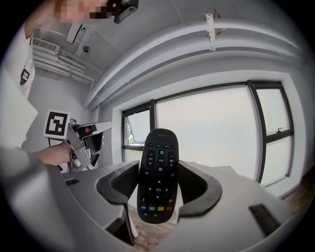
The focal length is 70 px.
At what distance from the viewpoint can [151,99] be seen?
4.323 ft

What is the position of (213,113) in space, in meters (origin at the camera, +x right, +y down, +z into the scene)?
(0.784, -0.164, 0.907)

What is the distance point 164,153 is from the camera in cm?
10.7

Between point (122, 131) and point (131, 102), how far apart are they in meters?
0.75

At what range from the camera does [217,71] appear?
623 mm

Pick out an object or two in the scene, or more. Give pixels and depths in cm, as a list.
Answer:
- black remote control [159, 167]: 9.9 cm

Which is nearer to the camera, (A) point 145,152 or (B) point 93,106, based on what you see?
(A) point 145,152

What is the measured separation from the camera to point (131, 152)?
1.57 m

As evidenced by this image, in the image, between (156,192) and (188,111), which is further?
(188,111)

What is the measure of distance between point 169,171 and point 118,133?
5.877 ft

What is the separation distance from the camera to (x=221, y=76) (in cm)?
66.5

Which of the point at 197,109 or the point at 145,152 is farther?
the point at 197,109

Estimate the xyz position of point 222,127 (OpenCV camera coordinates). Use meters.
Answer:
(0.871, 0.024, 0.835)

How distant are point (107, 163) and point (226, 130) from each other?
95.80 inches

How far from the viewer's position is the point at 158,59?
2.351ft

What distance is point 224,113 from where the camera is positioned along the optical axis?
2.714 ft

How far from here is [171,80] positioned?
906 mm

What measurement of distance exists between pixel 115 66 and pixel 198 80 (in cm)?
112.6
